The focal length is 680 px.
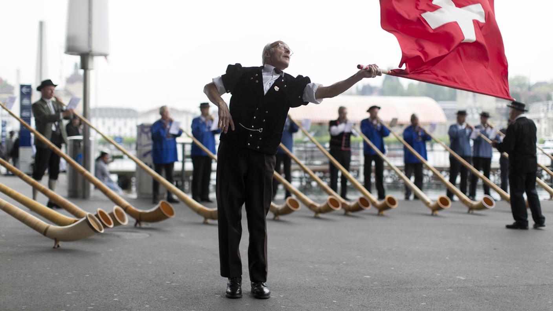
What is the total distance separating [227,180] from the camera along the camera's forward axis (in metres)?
4.42

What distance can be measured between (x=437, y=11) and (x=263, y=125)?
158 cm

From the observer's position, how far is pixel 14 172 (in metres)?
7.06

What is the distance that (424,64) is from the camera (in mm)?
4645

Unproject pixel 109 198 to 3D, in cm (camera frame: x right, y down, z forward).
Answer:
(-187, 48, 768)

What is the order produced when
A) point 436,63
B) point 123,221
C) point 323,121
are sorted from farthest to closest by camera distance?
point 323,121 > point 123,221 > point 436,63

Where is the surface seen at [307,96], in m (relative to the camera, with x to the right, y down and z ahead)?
(0.20, -0.38, 4.37)

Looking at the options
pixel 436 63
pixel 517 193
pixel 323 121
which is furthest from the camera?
pixel 323 121

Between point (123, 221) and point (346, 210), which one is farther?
point (346, 210)

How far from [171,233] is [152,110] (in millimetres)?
33379

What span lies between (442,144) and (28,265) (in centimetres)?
811

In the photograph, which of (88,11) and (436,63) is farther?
(88,11)

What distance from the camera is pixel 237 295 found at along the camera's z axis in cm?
427

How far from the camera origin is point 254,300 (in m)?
4.24

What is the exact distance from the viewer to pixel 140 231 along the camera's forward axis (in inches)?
297

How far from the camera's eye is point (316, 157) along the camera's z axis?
61.9ft

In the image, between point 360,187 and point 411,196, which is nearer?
point 360,187

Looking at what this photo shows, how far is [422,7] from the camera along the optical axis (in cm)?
484

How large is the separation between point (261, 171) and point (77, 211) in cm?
300

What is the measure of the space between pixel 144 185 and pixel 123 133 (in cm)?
2815

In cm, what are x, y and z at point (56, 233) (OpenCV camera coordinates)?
(-187, 67, 583)

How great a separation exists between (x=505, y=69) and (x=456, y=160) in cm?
828

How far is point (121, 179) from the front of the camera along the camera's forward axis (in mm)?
17797
